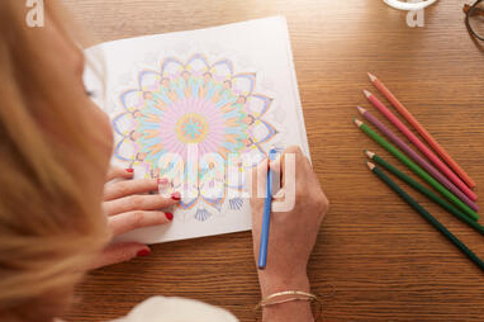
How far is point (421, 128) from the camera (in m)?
0.584
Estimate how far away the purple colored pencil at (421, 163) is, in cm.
56.7
